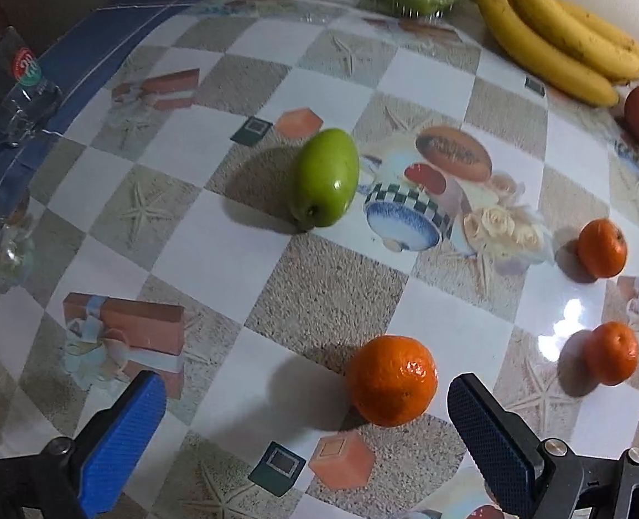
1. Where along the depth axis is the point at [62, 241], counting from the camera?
roughly 19.4 cm
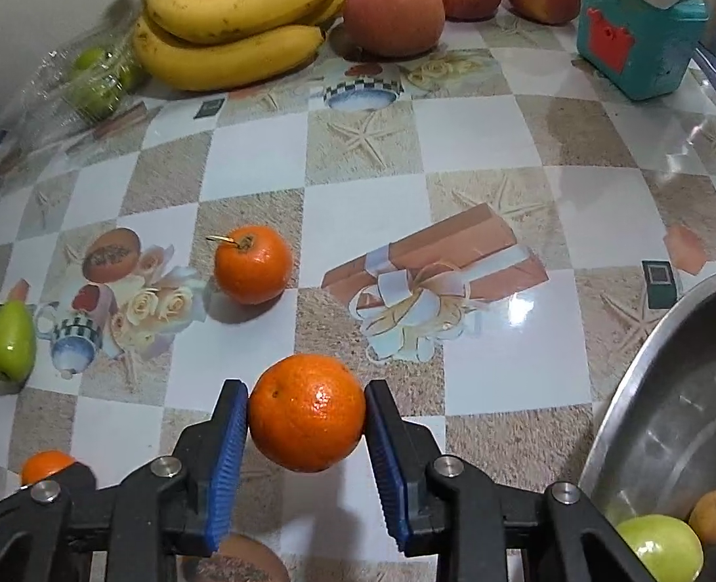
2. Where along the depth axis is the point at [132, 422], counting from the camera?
roughly 17.7 cm
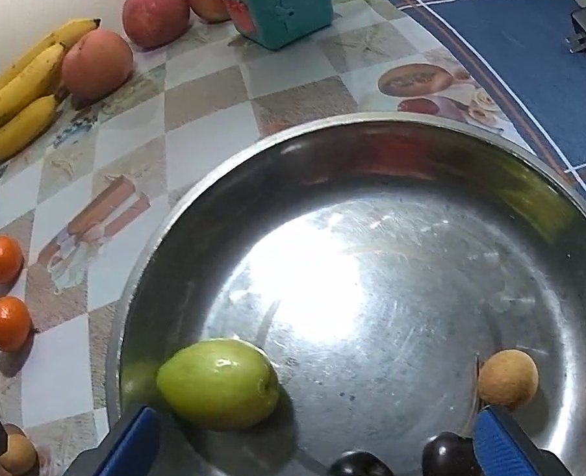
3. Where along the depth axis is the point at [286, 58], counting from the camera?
roughly 30.3 cm
